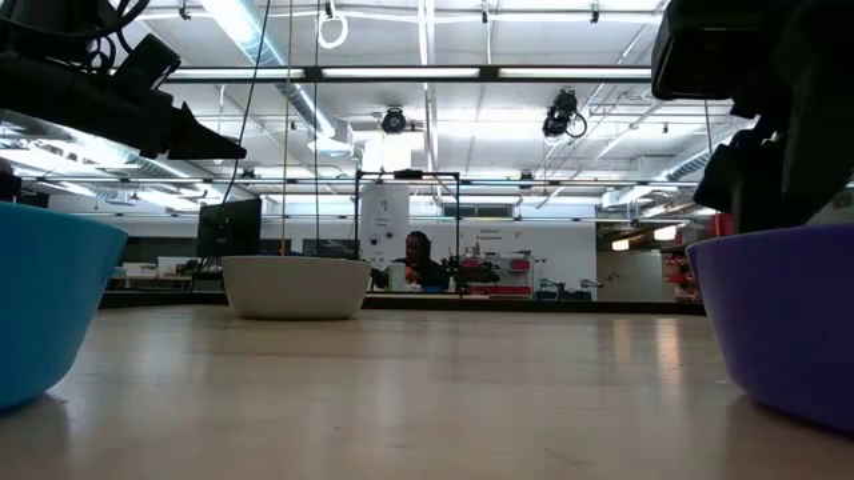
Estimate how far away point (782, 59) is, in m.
0.187
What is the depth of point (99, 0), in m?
0.424
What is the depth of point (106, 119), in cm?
41.7
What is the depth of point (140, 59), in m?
0.423
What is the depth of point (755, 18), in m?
0.213
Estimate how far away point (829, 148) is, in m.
0.163
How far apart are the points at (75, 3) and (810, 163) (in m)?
0.564
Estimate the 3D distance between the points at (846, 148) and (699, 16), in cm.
10.1
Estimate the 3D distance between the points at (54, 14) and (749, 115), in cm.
55.9
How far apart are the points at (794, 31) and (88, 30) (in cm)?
54.6
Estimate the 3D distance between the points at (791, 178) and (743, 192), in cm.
6.1
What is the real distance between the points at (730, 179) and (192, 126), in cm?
45.5
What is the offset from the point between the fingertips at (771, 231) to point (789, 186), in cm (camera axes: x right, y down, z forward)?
-0.8, -1.7, -1.8
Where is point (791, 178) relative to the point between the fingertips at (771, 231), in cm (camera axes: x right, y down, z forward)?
-0.7, -2.0, -1.8
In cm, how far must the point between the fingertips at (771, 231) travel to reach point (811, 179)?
2.8
